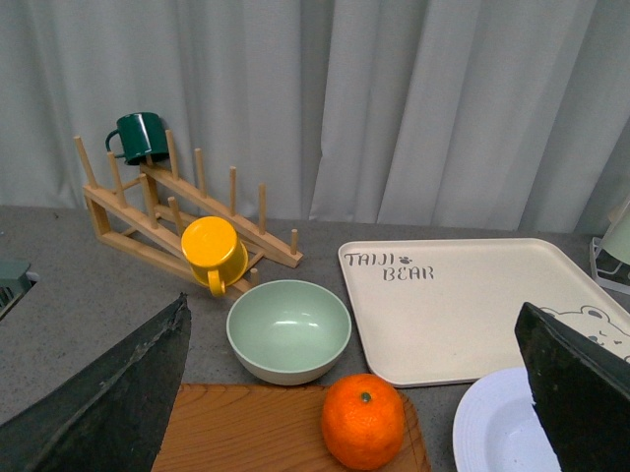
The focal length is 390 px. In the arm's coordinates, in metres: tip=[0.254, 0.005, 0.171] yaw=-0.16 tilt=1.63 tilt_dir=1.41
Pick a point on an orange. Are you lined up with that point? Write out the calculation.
Orange: at (364, 420)
Going straight down, the gripper lands: below the image
Offset right in the image ≈ 0.037 m
Offset up in the image ≈ 0.135 m
Image right, in the arm's axes = (cos(yaw), sin(yaw)) = (cos(-0.16), sin(-0.16)) = (0.987, -0.159)
Image up, in the arm's axes = (-sin(yaw), cos(yaw)) = (0.159, 0.987)
Move = offset right × image right + offset up × image up = 0.037 × (0.987, -0.159) + 0.135 × (0.159, 0.987) = (0.058, 0.127) m
Target = tip + move = (0.254, 0.005) + (0.058, 0.127) = (0.312, 0.132) m
Distance to move = √(0.058² + 0.127²) = 0.140 m
Lined up (within 0.02 m)? 0.140 ≥ 0.02, so no
